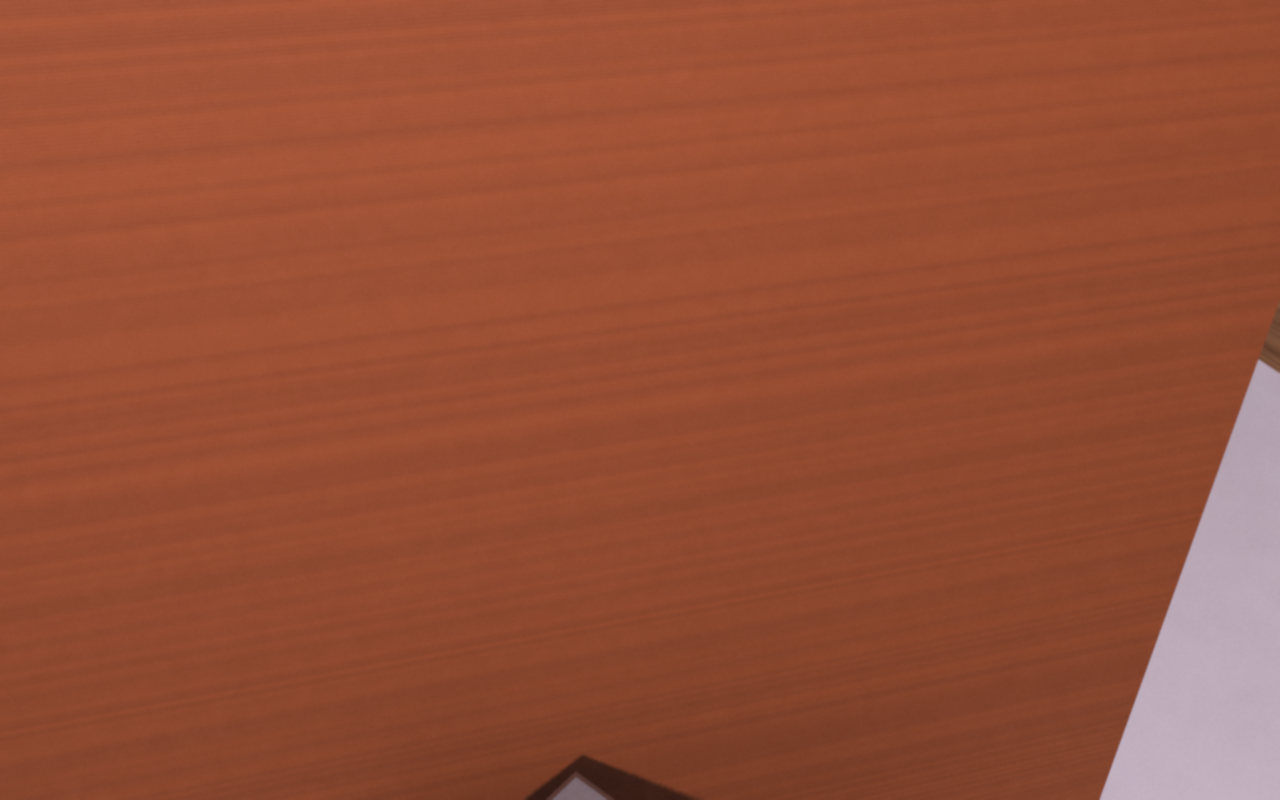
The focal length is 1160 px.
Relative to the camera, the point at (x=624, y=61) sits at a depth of 11 cm.
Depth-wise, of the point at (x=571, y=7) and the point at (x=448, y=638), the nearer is the point at (x=571, y=7).
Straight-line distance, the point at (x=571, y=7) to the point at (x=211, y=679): 9 cm.
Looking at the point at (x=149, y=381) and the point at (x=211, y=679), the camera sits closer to the point at (x=149, y=381).
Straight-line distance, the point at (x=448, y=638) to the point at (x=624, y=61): 7 cm.
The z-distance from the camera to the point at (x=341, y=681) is 14 cm.
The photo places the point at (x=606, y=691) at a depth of 15 cm.
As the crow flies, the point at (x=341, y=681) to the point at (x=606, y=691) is 3 cm.
